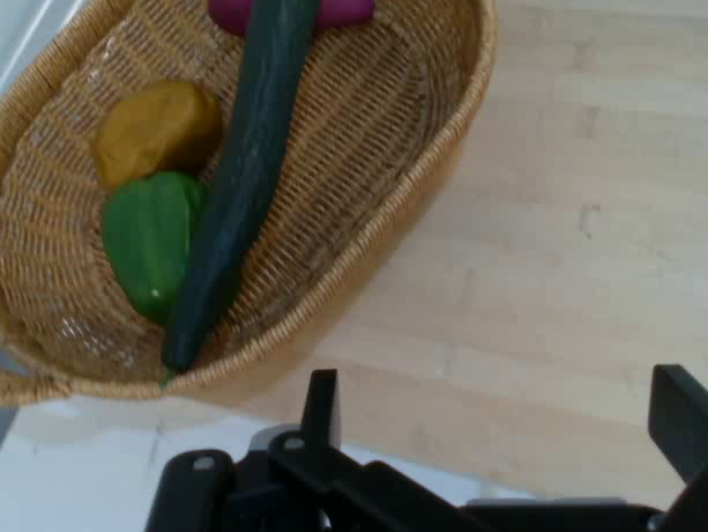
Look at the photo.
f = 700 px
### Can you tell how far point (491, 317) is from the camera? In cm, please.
about 40.8 cm

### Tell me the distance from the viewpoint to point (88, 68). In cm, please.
about 48.3 cm

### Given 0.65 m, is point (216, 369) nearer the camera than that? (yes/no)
yes

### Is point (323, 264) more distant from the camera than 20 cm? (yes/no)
yes

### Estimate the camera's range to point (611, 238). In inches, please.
about 16.1 in

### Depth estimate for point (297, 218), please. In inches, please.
about 17.9 in

